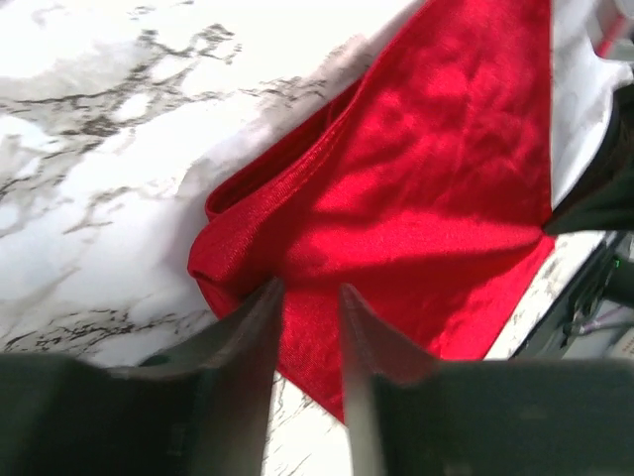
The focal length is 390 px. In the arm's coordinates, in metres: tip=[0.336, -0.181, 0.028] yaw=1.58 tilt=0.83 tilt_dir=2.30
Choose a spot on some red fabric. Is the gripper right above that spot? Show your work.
Red fabric: pixel (408, 193)
Spot straight below the gripper: (287, 282)
Gap right in the picture ≈ 0.071 m
Gap up in the picture ≈ 0.024 m
Picture right, in the arm's axes = (cos(yaw), sin(yaw)) = (cos(1.58), sin(1.58)) = (-0.009, 1.000)
Picture up, in the arm's axes = (-sin(yaw), cos(yaw)) = (-1.000, -0.009)
Move = gap right × picture right + gap up × picture up = 0.071 × (-0.009, 1.000) + 0.024 × (-1.000, -0.009) = (-0.025, 0.071) m
New position = tip + move = (0.336, -0.181) + (-0.025, 0.071) = (0.311, -0.110) m
Distance to move = √((-0.025)² + 0.071²) = 0.075 m
Lined up (within 0.02 m)? 0.075 ≥ 0.02, so no
